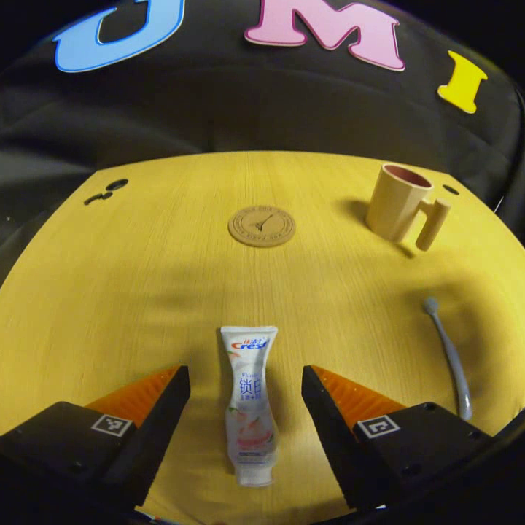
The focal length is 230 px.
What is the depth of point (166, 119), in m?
0.388
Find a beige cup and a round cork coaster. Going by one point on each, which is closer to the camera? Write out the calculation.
Beige cup: pixel (402, 188), depth ≈ 22.9 cm
Round cork coaster: pixel (259, 223), depth ≈ 31.3 cm
Compare the depths: 22.9 < 31.3
Answer: beige cup
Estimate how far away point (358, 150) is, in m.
0.465
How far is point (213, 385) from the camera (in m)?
0.172
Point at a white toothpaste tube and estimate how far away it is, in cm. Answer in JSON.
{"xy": [250, 421], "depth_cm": 14.0}
